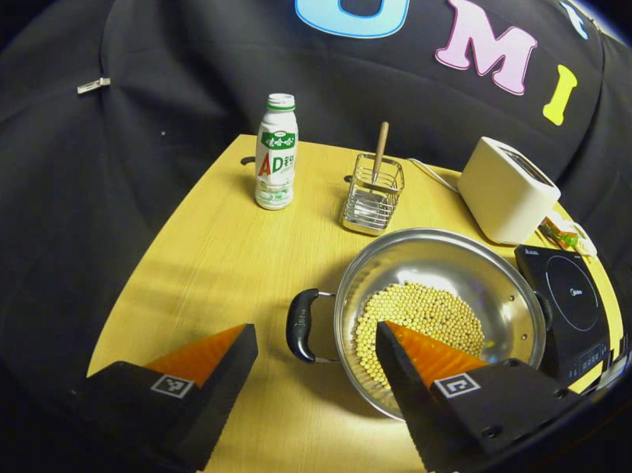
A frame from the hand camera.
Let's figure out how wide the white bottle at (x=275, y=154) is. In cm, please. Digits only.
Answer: 5.7
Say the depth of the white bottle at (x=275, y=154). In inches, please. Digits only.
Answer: 13.5
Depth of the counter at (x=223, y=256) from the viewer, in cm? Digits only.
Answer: 31.4
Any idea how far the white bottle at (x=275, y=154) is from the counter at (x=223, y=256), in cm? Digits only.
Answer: 17.7
